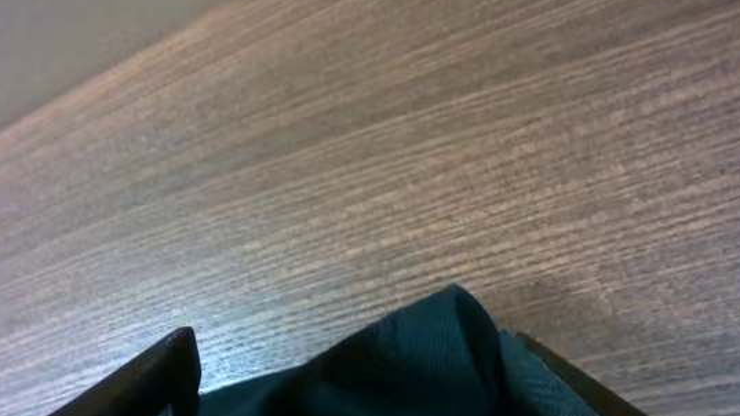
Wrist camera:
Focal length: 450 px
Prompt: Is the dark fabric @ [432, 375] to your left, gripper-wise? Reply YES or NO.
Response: NO

